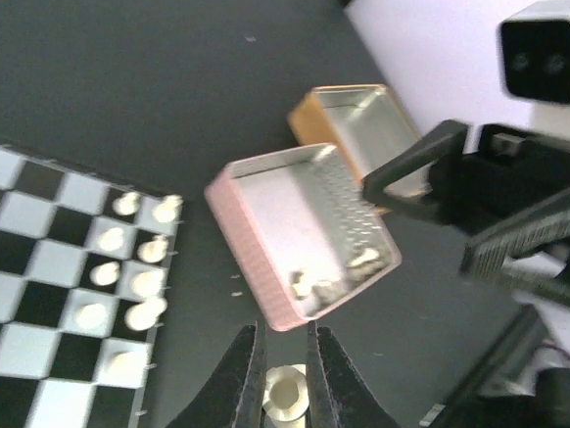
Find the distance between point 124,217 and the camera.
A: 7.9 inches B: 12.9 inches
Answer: B
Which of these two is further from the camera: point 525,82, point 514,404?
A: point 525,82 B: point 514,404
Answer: B
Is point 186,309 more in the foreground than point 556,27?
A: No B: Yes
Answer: A
